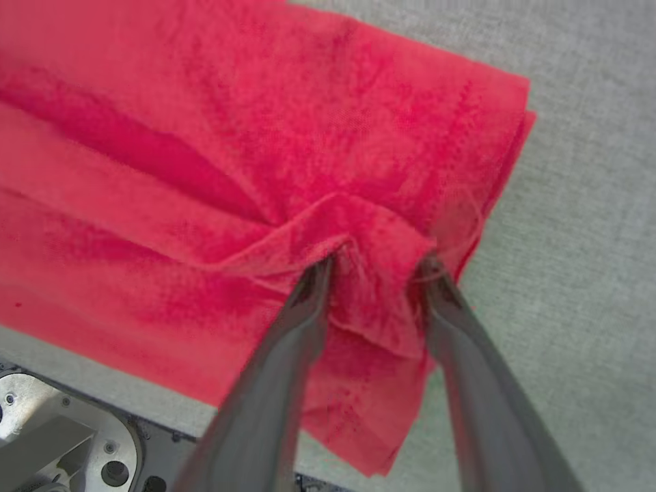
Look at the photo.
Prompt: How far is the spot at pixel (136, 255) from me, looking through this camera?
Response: The camera is 12.8 cm from the spot at pixel (136, 255).

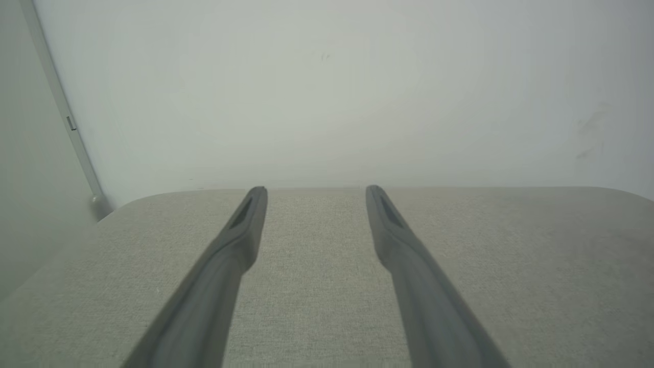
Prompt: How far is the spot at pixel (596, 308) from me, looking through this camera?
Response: The camera is 23.7 cm from the spot at pixel (596, 308).

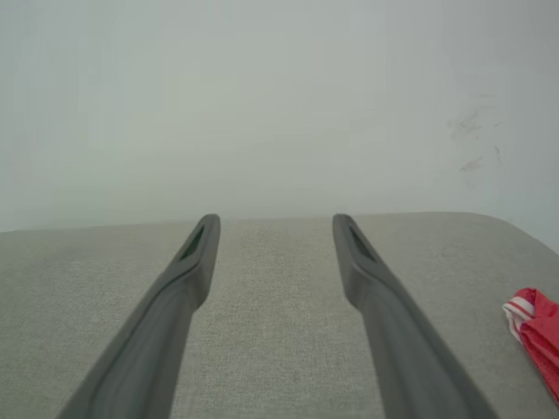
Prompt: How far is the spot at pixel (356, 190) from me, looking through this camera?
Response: The camera is 65.1 cm from the spot at pixel (356, 190).

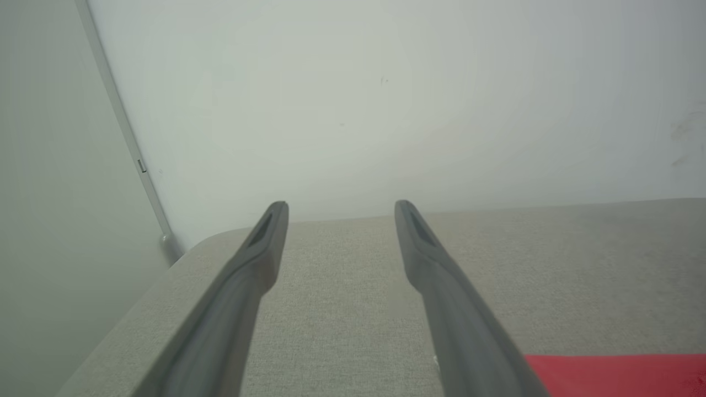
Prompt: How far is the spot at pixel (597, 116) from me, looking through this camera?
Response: The camera is 61.8 cm from the spot at pixel (597, 116).

